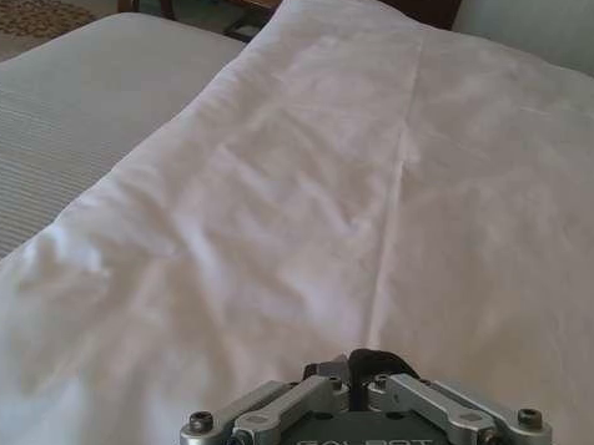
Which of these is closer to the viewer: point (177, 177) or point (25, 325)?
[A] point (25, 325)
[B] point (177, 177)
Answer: A
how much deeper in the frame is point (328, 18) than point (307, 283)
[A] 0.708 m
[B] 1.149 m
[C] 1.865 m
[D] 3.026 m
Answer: A
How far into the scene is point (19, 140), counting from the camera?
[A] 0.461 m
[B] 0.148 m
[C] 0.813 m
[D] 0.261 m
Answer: C
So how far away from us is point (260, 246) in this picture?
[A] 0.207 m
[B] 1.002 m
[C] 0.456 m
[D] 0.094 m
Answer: C
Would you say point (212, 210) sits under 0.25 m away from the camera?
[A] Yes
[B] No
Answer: B
